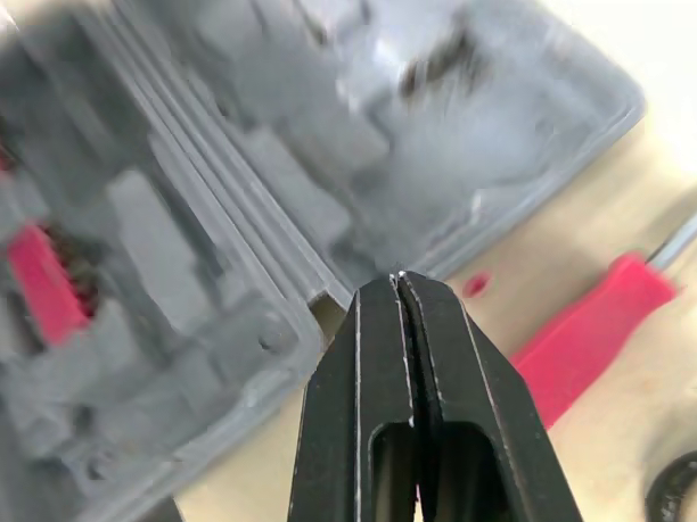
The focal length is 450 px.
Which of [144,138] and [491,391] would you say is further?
[144,138]

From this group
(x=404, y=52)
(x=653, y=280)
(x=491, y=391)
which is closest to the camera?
(x=491, y=391)

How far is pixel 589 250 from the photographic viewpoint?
14.8cm

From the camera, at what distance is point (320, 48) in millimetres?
190

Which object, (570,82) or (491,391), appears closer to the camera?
(491,391)

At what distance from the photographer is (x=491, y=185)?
0.158 metres

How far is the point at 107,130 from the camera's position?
0.624 ft

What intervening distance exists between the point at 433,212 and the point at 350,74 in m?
0.070

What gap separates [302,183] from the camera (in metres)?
0.168

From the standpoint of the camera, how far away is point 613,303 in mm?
132

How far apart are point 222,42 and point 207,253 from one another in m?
0.099

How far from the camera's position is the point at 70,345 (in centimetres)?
15.9

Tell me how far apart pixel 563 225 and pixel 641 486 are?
3.29 inches

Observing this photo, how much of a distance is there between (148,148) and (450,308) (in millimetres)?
157

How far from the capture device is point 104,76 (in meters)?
0.198

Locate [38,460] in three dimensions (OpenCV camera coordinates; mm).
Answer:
(-105, 68, 151)

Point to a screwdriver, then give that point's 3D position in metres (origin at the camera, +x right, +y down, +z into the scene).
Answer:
[581, 336], at (0.069, 0.022, 0.131)

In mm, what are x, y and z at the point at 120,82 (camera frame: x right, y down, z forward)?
(-100, -78, 195)
